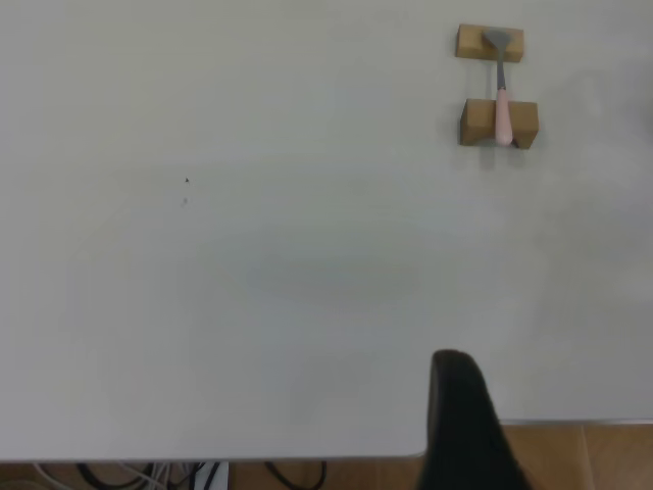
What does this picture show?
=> It shows a white table seen from above, with a pink-handled utensil propped on two brown blocks.
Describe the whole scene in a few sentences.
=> A mostly empty white tabletop fills the view, with a small utensil that has a grey metal head and a pink handle resting across two brown blocks near the top right. A dark, blurry shape, probably part of the gripper, reaches in from the bottom edge. Below the table's edge there is a brown floor with some cables on it.
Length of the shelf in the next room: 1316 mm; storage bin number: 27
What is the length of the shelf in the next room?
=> 1316 mm
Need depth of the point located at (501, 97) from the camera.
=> 21.3 inches
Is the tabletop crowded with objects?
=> No, the tabletop is mostly empty.
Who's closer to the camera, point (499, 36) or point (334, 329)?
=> point (334, 329)
